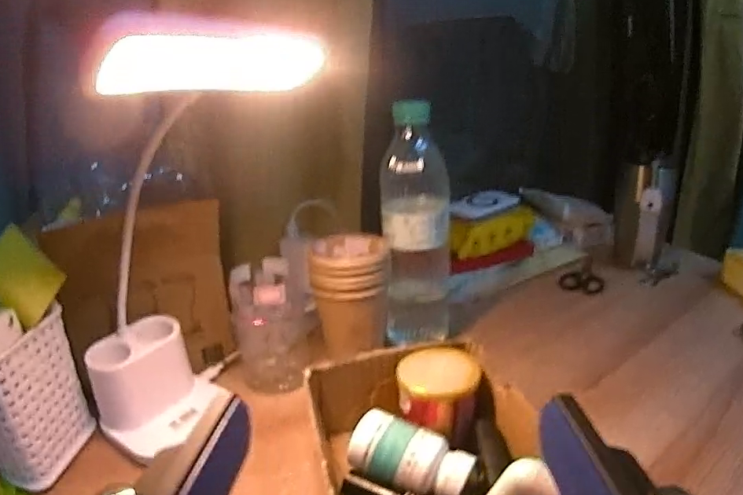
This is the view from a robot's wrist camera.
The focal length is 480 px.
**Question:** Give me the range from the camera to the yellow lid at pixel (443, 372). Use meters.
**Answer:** 0.321 m

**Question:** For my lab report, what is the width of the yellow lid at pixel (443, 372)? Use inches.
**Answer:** 2.2 in

